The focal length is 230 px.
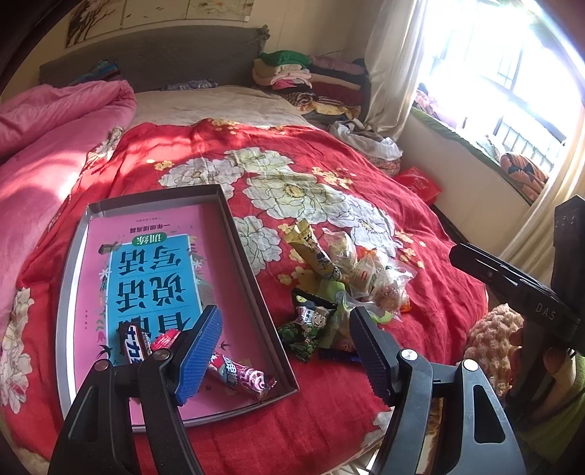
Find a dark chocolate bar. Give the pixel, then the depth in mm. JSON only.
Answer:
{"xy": [133, 345], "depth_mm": 156}

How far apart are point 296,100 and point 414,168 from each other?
102.2cm

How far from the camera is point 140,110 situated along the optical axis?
0.741 meters

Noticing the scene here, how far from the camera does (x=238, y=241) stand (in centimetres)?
26.2

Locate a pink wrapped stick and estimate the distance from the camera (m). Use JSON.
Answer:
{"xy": [240, 376], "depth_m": 0.161}

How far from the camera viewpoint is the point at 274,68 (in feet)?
4.272

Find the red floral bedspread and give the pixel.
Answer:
(329, 175)

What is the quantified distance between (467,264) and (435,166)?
169.1 centimetres

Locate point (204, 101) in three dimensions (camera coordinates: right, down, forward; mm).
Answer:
(-423, -758, 912)

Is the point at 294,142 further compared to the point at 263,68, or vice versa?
the point at 263,68

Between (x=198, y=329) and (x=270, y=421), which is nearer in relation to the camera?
(x=198, y=329)

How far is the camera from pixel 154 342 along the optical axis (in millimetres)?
166

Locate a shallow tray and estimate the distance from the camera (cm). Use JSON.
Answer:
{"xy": [252, 277], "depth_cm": 23.1}

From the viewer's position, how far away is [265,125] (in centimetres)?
66.6

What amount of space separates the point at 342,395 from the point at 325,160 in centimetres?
52.2

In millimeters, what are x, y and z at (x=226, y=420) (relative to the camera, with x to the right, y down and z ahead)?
(-54, 150, 152)

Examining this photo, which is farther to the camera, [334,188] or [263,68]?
[263,68]

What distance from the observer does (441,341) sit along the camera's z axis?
0.779ft

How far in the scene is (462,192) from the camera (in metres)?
1.217

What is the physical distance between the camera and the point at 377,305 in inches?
9.30

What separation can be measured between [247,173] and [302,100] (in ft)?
4.483
